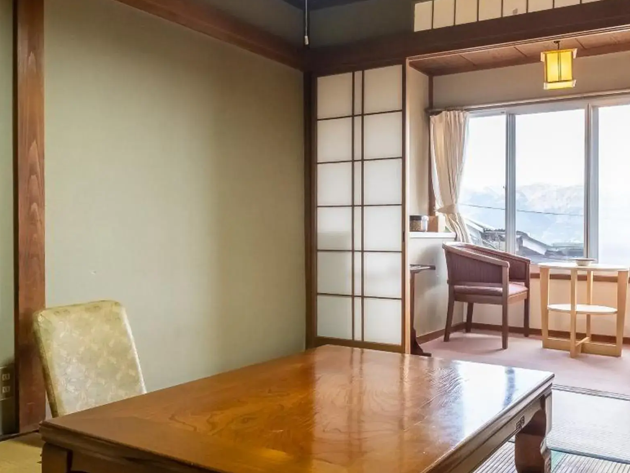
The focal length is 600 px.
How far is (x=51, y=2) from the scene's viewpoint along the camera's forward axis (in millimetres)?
2996

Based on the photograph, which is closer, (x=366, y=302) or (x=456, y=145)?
(x=366, y=302)

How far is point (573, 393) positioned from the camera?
3.37 meters

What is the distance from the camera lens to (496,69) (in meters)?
5.86

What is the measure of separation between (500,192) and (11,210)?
185 inches

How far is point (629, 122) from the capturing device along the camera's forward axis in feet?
17.5

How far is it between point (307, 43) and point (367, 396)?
3.00m

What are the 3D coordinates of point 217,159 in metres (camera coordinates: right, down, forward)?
(-0.59, -0.49, 3.89)

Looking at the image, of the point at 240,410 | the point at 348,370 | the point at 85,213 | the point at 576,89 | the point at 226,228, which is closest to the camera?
the point at 240,410

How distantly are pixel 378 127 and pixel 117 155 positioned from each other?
189 centimetres

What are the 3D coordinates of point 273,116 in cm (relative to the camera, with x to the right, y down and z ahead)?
(-27, -86, 434)

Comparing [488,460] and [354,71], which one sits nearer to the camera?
[488,460]

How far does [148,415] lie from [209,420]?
0.62ft

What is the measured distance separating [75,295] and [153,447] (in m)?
1.79

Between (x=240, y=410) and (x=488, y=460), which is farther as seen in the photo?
(x=488, y=460)

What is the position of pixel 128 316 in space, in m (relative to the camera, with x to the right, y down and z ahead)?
(-0.97, 0.43, 3.34)

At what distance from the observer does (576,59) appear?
5.40 m

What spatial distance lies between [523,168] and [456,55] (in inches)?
56.4

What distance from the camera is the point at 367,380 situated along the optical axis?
2078 millimetres

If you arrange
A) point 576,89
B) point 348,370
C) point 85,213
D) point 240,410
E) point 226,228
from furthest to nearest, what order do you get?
1. point 576,89
2. point 226,228
3. point 85,213
4. point 348,370
5. point 240,410

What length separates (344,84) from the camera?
14.9 feet

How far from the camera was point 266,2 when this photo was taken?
4298 mm

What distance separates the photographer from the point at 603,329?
5180mm
